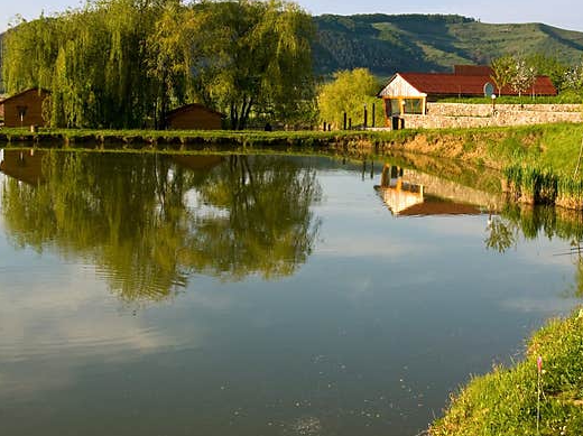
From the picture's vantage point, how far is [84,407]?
9424mm

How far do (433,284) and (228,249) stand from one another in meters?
5.12

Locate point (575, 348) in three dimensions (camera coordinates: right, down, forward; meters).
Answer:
(3.24, 1.48, 9.56)

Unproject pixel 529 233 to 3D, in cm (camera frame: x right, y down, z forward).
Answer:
(612, 40, 2148)

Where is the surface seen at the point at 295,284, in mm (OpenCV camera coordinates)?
(75, 1231, 15750)

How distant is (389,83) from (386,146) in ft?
59.0

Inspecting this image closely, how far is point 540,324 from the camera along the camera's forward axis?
1302 cm

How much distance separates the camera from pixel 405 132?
50.6 metres

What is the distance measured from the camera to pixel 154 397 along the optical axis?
9766 mm

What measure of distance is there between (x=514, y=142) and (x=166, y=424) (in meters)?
30.9

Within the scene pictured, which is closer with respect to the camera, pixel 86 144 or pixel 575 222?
pixel 575 222

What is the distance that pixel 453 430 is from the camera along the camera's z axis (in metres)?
8.31

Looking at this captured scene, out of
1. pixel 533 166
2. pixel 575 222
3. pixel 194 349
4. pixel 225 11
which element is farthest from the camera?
pixel 225 11

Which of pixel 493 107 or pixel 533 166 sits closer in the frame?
pixel 533 166

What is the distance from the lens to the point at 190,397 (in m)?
9.78

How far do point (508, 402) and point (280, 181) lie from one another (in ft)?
84.6

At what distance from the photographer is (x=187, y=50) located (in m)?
53.4

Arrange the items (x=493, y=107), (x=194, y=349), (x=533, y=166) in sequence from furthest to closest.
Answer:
(x=493, y=107) → (x=533, y=166) → (x=194, y=349)

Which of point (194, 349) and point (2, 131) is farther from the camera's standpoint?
point (2, 131)

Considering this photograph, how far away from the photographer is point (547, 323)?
12.7 meters

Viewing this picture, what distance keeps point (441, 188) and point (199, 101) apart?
28.6m

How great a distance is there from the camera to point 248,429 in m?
8.86

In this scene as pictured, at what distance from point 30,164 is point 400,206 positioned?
60.8 ft
